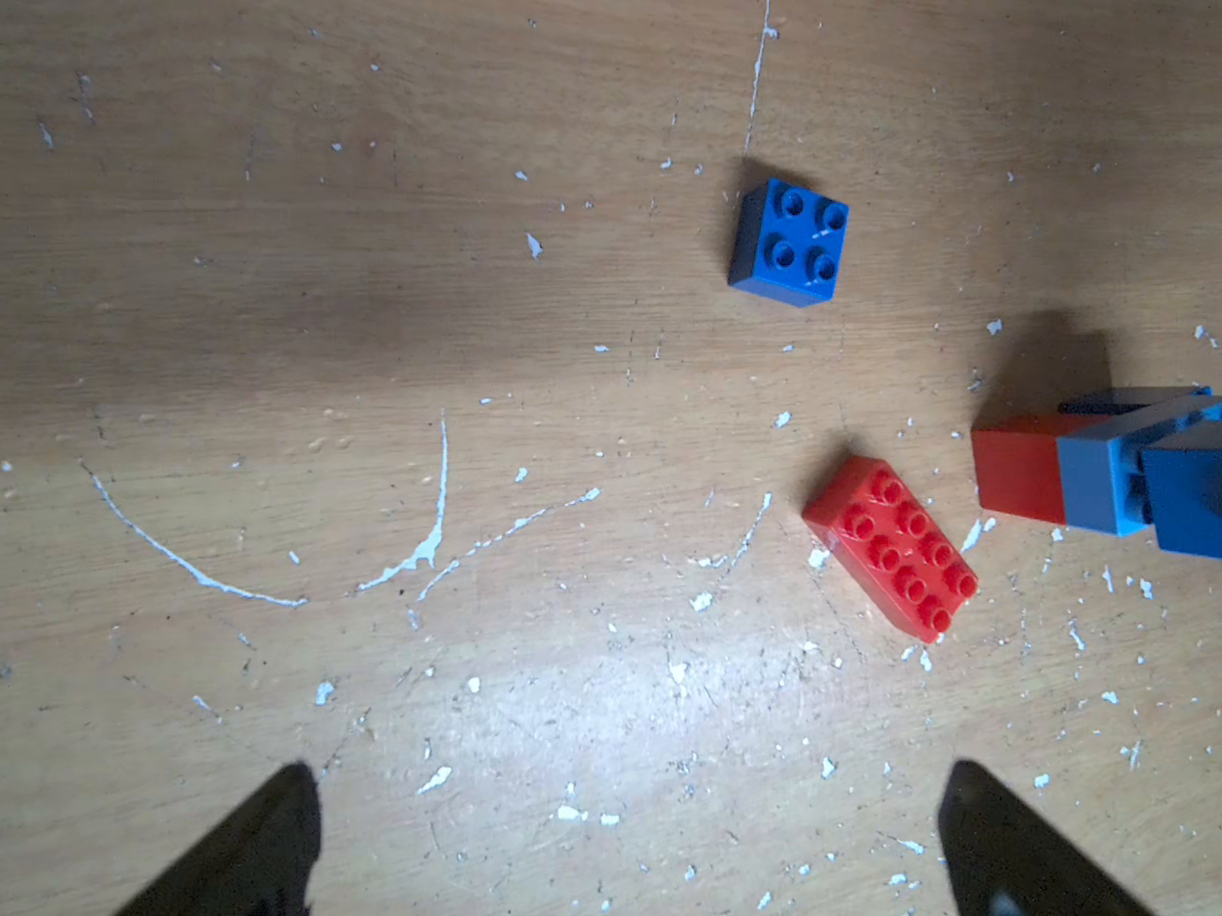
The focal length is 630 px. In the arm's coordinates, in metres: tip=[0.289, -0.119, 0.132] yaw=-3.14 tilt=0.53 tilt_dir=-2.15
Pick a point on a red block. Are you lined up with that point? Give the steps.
Red block: at (868, 518)
Going straight down, the gripper lands at: (492, 574)
Error right in the picture ≈ 0.133 m
Error up in the picture ≈ 0.015 m
Picture right, in the arm's axes = (cos(yaw), sin(yaw)) = (cos(-3.14), sin(-3.14)) = (-1.000, -0.002)
Picture up, in the arm's axes = (-sin(yaw), cos(yaw)) = (0.002, -1.000)
Move = error right × picture right + error up × picture up = 0.133 × (-1.000, -0.002) + 0.015 × (0.002, -1.000) = (-0.133, -0.015) m
New position = tip + move = (0.289, -0.119) + (-0.133, -0.015) = (0.156, -0.134) m
Distance to move = √((-0.133)² + (-0.015)²) = 0.134 m
Lined up (within 0.02 m)? 0.134 ≥ 0.02, so no
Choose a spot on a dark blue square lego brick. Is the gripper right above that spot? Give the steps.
Dark blue square lego brick: at (793, 224)
Going straight down, the gripper lands at: (492, 574)
Error right in the picture ≈ 0.100 m
Error up in the picture ≈ 0.112 m
Picture right, in the arm's axes = (cos(yaw), sin(yaw)) = (cos(-3.14), sin(-3.14)) = (-1.000, -0.002)
Picture up, in the arm's axes = (-sin(yaw), cos(yaw)) = (0.002, -1.000)
Move = error right × picture right + error up × picture up = 0.100 × (-1.000, -0.002) + 0.112 × (0.002, -1.000) = (-0.100, -0.112) m
New position = tip + move = (0.289, -0.119) + (-0.100, -0.112) = (0.189, -0.231) m
Distance to move = √((-0.100)² + (-0.112)²) = 0.150 m
Lined up (within 0.02 m)? 0.150 ≥ 0.02, so no
